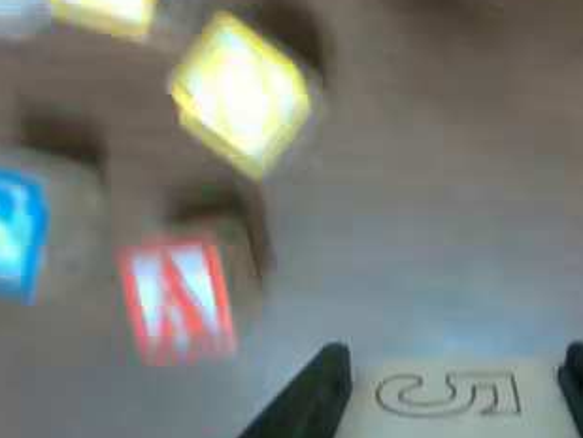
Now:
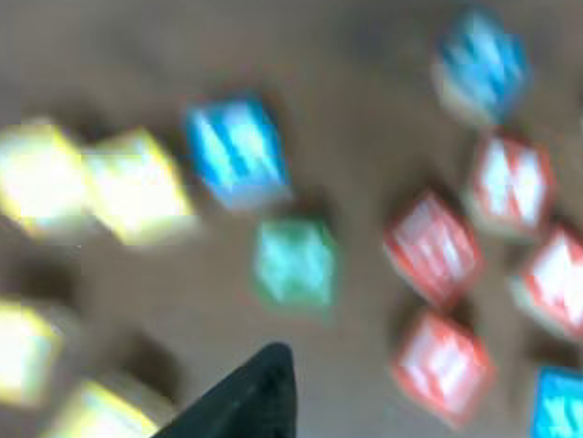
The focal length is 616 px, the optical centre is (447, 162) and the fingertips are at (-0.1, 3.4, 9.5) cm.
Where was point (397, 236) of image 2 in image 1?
out of view
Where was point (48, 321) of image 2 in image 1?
out of view
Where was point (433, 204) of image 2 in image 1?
out of view
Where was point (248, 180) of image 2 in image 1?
out of view
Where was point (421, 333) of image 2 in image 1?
out of view
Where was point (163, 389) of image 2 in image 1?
[308, 55]
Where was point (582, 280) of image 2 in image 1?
out of view
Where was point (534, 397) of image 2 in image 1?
out of view
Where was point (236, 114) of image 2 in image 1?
out of view
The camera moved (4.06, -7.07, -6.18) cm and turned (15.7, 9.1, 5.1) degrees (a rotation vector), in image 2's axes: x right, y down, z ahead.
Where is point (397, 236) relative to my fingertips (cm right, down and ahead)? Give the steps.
Match in image 1: out of view, so can't triangulate
Estimated depth ≈ 25.6 cm
Right of the camera = (x - centre x) · depth / focal length = (397 - 447) · 25.6 / 616 = -2.1 cm
Down from the camera = (y - centre y) · depth / focal length = (236 - 162) · 25.6 / 616 = 3.1 cm
Offset = (right, down, depth) - fingertips = (-2.1, 3.1, 25.6) - (-0.1, 3.4, 9.5) = (-2.0, -0.3, 16.1) cm
Between the fingers? no
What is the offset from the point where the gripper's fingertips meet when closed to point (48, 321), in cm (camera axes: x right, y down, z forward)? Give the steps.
Match in image 1: out of view, so can't triangulate
Estimated depth ≈ 23.4 cm
Right of the camera ≈ -15.4 cm
Down from the camera ≈ 6.1 cm
Offset = (right, down, depth) - fingertips = (-15.4, 6.1, 23.4) - (-0.1, 3.4, 9.5) = (-15.3, 2.7, 13.9) cm
Between the fingers? no
